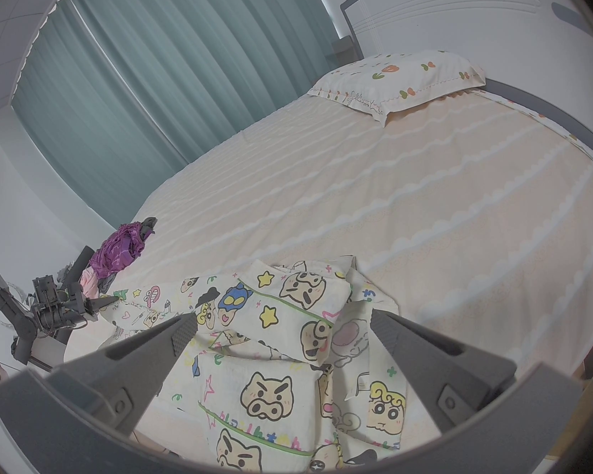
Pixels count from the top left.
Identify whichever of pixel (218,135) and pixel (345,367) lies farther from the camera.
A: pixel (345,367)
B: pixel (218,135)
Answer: B: pixel (218,135)
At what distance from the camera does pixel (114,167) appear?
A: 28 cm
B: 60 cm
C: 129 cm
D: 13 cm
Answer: C: 129 cm
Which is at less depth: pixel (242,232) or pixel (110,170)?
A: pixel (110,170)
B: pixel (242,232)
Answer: B: pixel (242,232)
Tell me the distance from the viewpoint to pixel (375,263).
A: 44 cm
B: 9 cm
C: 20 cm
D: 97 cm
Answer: C: 20 cm
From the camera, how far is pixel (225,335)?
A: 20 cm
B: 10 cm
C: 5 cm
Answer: A: 20 cm
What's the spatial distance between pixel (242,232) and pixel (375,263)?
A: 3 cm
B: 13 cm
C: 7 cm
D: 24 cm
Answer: D: 24 cm
